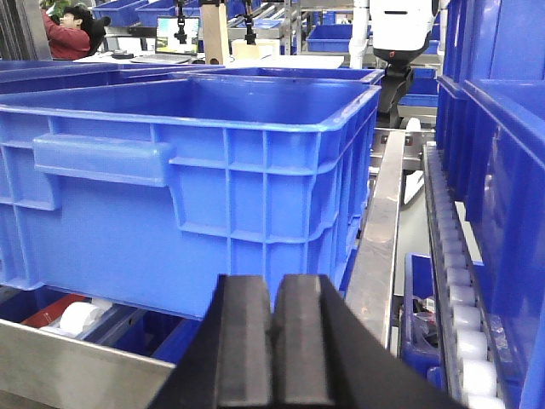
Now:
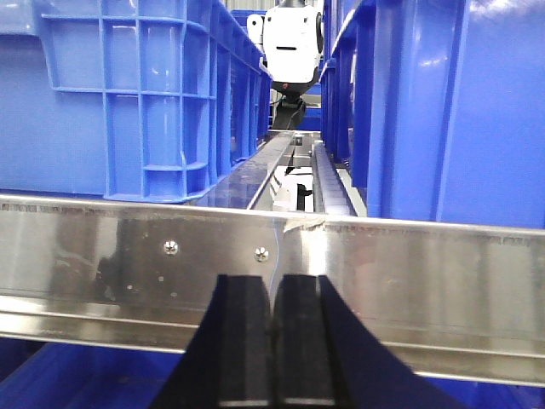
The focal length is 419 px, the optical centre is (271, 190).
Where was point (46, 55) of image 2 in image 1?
[173, 199]
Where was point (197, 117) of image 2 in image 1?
[319, 247]
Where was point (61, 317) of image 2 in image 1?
out of view
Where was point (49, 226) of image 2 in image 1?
hidden
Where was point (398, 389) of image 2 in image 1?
on the gripper
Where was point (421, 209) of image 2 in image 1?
out of view
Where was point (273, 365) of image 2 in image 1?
on the gripper
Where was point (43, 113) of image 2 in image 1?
[169, 242]
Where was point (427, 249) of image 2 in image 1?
out of view
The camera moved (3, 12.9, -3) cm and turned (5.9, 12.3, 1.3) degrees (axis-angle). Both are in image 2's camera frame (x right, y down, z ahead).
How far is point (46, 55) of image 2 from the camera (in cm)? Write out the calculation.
Same point in image 1: (173, 199)
Lens distortion: small
Without the rotation = (173, 199) rotated by (-5.9, -12.3, -1.3) degrees = (71, 249)
Parallax in y = 249 − 55 = 194 px
Pixels from centre = 249 − 190 = 59 px
Depth = (focal length × move down − pixels from centre × move ahead) ÷ parallax = (419 × 12.9 − 59 × (-3)) ÷ 194 = (5405.1 − (-177)) ÷ 194 = 5582.1 ÷ 194 = 28.8 cm
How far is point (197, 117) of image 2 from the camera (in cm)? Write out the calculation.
Same point in image 1: (319, 247)
Lens distortion: small
Without the rotation = (319, 247) rotated by (-5.9, -12.3, -1.3) degrees = (230, 292)
Parallax in y = 292 − 117 = 175 px
Pixels from centre = 292 − 190 = 102 px
Depth = (focal length × move down − pixels from centre × move ahead) ÷ parallax = (419 × 12.9 − 102 × (-3)) ÷ 175 = (5405.1 − (-306)) ÷ 175 = 5711.1 ÷ 175 = 32.6 cm
